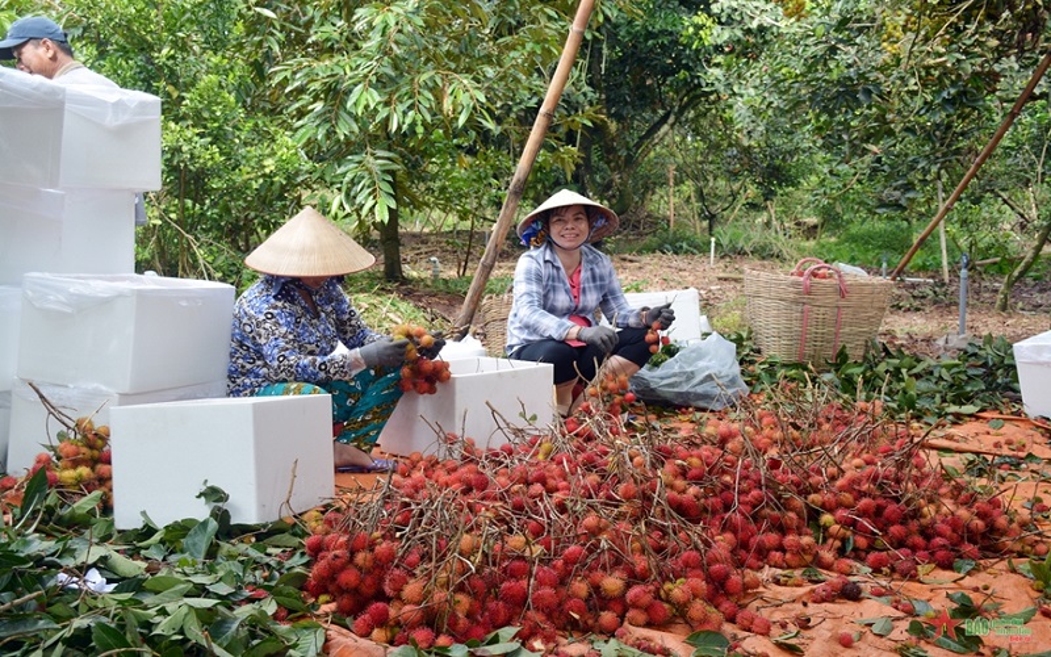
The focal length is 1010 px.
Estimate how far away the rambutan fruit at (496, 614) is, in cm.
195.0
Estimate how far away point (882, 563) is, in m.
2.387
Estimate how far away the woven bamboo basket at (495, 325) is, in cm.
489.5
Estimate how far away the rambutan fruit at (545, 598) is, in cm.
196.4
